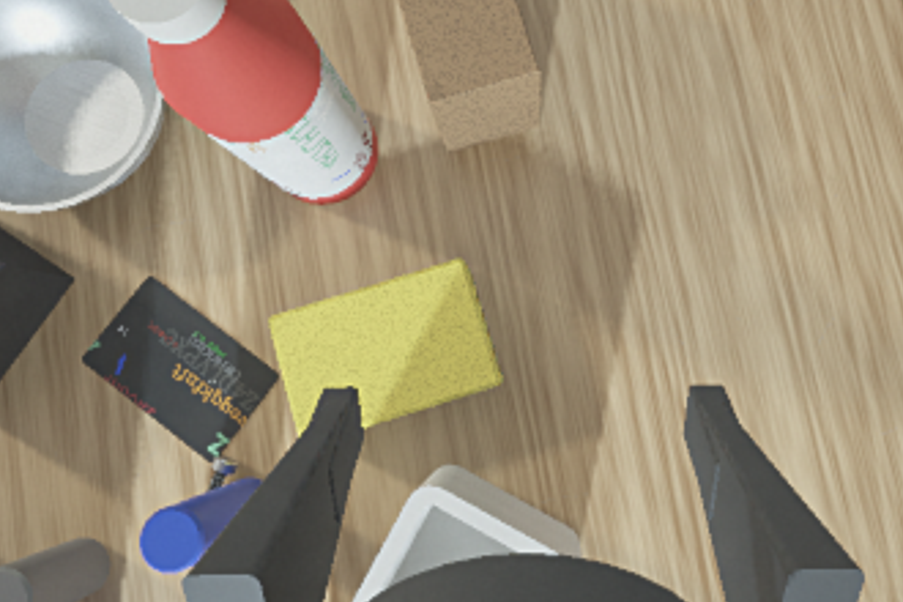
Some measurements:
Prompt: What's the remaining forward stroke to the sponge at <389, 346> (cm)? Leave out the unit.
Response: 12.9

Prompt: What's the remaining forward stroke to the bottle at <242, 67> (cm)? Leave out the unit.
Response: 9.1

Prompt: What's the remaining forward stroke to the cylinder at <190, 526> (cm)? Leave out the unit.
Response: 5.2

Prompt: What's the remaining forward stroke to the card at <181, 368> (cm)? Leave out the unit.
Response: 15.0

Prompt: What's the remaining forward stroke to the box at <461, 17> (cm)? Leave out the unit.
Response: 17.4

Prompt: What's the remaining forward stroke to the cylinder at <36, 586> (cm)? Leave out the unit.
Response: 5.8

